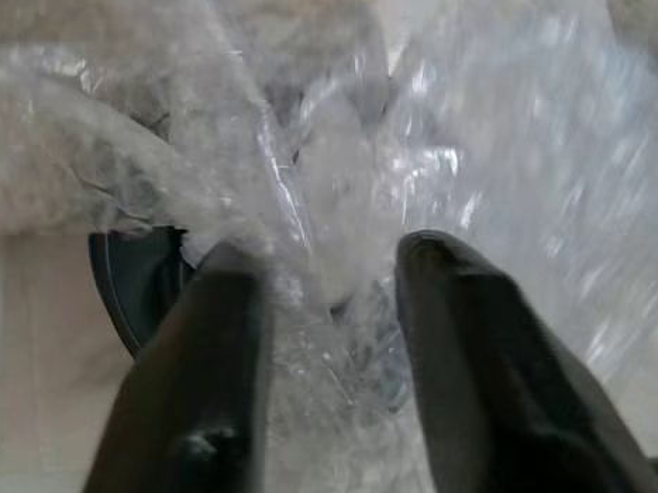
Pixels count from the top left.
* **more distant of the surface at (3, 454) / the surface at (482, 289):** surface at (3, 454)
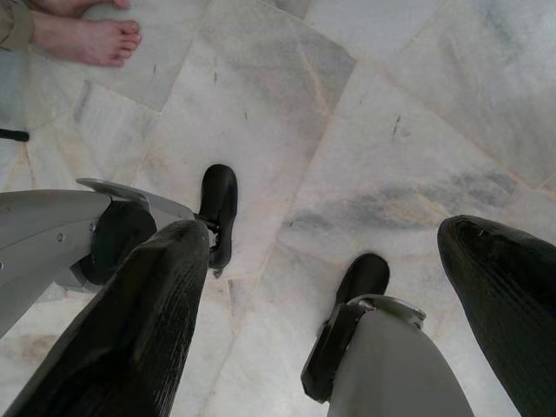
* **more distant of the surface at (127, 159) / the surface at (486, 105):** surface at (127, 159)
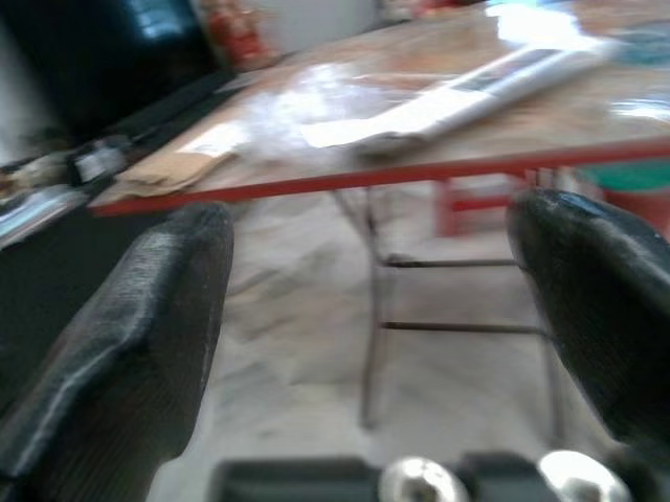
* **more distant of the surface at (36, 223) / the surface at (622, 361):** surface at (36, 223)
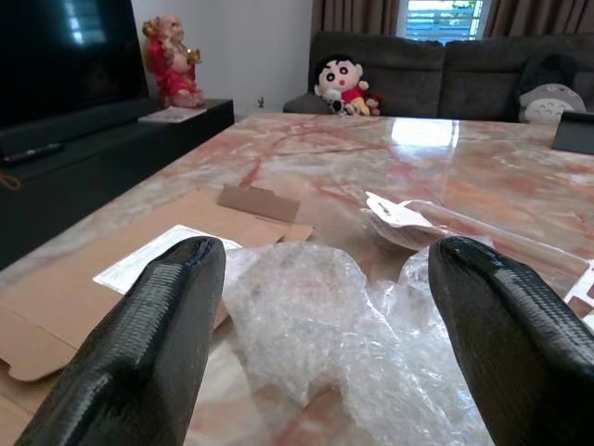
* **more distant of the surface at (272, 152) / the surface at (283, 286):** surface at (272, 152)
